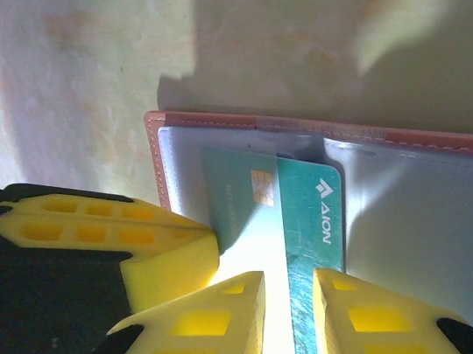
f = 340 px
Which side of the wallet at (452, 224) do I nudge, left or right, so it ends up farther from the middle of the image?
Answer: left
If the photo were rotated 90 degrees counterclockwise, would the teal credit card at (281, 204) appear below or above the wallet at (452, 224)?
Answer: below
